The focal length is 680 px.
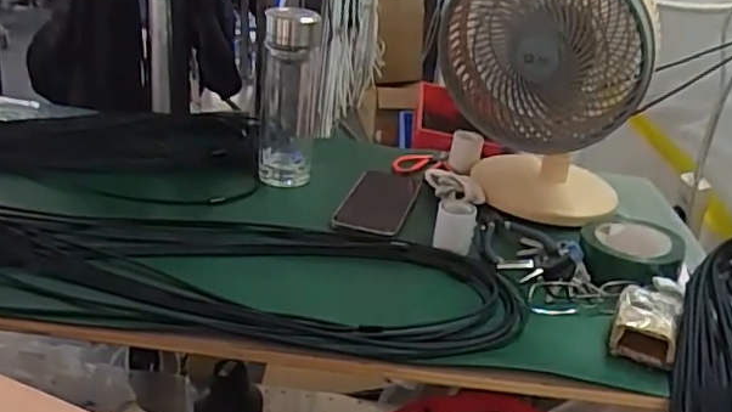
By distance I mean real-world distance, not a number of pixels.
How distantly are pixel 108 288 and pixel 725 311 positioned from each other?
56.3 cm

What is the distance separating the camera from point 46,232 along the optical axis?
67.6 cm

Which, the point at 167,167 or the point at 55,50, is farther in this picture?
the point at 55,50

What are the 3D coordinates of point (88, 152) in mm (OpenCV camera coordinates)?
(-364, -70, 893)

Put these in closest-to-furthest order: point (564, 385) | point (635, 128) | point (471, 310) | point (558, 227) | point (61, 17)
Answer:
1. point (564, 385)
2. point (471, 310)
3. point (558, 227)
4. point (61, 17)
5. point (635, 128)

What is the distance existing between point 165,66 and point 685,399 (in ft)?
2.655

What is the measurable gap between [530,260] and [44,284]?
0.472m

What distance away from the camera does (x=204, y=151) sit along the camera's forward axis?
90.7 cm

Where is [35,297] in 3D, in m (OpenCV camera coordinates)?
(-0.285, 0.079, 0.589)

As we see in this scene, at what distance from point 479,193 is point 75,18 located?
653mm

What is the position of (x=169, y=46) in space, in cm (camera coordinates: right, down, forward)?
(-28.6, -23.2, 98.9)

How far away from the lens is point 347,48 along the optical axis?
5.377 ft

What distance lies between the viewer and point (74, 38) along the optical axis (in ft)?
3.325

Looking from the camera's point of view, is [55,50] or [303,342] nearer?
[303,342]

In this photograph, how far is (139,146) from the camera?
0.920m

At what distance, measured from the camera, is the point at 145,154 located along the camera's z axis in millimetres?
901

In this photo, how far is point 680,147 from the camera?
1277 mm

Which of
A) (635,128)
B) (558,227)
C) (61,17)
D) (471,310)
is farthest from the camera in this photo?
(635,128)

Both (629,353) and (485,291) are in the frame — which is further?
(485,291)

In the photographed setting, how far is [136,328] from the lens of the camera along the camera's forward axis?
563 millimetres

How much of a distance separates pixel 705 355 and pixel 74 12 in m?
0.939

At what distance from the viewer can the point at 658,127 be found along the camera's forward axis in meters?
1.271

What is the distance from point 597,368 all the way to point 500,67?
38.8cm
